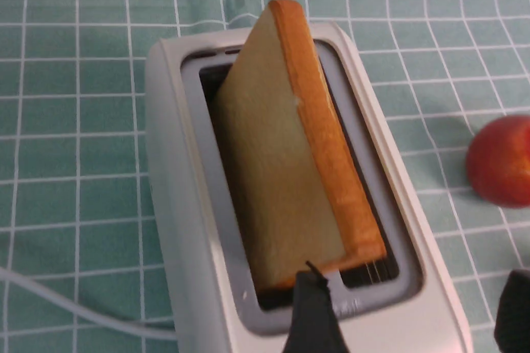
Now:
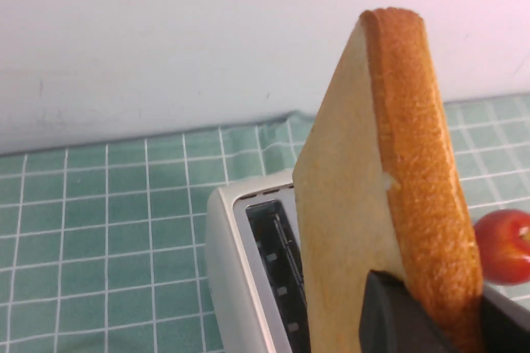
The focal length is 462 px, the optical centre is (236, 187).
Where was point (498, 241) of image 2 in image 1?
[509, 152]
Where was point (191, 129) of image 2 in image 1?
out of view
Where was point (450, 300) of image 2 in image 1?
on the gripper
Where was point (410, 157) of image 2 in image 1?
moved
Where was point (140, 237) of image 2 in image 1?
[64, 116]
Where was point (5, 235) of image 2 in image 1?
out of view
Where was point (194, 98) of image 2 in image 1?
out of view
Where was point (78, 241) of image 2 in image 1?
out of view
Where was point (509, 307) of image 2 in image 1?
on the gripper
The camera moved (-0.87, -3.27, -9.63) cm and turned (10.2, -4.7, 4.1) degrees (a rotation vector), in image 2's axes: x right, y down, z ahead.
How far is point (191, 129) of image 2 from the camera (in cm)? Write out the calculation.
Match in image 1: out of view, so can't triangulate
Depth by eye: about 59.1 cm
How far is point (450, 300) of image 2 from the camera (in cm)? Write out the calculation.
Match in image 1: it moves with the camera, so can't triangulate
Depth by eye: about 9.1 cm
